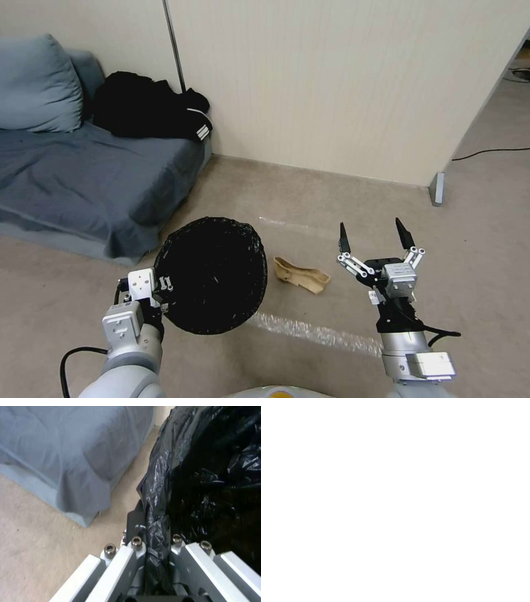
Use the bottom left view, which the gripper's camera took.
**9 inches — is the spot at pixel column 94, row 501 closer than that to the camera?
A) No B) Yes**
A)

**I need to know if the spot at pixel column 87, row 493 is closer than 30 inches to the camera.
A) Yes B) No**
A)

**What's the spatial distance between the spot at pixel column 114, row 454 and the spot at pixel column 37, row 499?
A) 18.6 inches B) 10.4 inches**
A)

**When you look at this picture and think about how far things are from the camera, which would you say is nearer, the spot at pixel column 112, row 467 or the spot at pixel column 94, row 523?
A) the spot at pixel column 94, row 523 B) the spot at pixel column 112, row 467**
B)

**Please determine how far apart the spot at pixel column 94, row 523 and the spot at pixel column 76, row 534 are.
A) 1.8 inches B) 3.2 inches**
B)

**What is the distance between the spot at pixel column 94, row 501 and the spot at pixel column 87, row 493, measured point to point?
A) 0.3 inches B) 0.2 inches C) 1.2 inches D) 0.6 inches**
C)

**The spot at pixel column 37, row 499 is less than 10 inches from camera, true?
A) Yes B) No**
B)

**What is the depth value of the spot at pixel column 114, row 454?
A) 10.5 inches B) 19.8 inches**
B)

